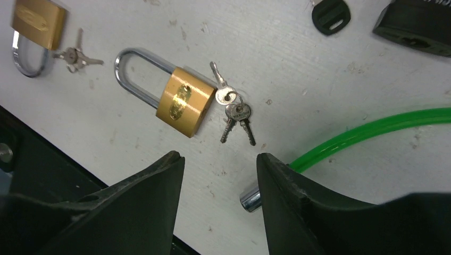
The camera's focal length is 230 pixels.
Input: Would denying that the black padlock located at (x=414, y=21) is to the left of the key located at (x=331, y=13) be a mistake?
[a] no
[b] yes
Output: a
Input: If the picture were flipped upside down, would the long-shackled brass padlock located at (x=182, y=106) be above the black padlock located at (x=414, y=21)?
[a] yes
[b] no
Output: a
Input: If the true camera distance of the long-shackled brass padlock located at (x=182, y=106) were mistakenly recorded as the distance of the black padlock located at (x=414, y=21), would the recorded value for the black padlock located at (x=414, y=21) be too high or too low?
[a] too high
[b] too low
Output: a
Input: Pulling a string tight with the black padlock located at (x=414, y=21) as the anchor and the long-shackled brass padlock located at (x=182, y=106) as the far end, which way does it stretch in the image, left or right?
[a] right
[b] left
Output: b
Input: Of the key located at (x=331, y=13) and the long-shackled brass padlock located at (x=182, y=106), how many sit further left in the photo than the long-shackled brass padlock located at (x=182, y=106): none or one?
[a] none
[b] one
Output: a
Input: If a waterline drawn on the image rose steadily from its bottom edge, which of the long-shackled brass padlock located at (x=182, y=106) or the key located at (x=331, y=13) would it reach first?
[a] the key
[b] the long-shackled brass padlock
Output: b
